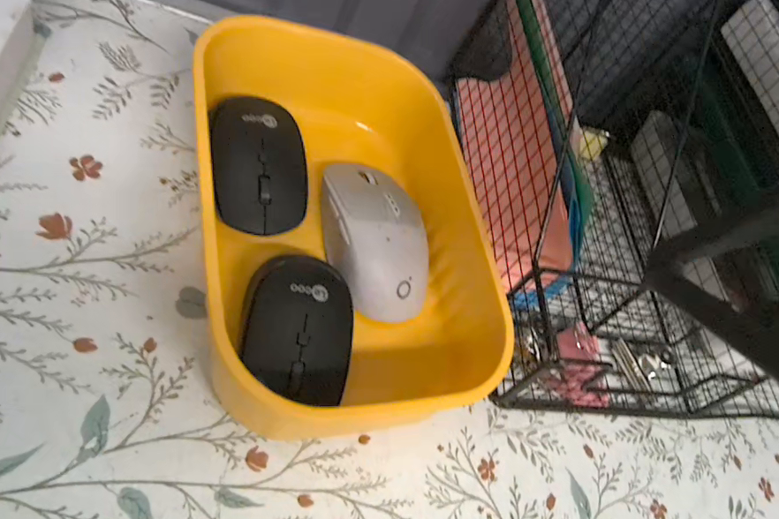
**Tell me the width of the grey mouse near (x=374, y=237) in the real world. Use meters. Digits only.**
0.062

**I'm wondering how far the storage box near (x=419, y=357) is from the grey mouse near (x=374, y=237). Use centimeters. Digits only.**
7.7

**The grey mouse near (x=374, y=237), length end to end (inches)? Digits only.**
3.7

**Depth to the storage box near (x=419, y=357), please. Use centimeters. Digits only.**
37.1

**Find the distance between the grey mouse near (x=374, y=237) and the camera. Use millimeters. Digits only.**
355

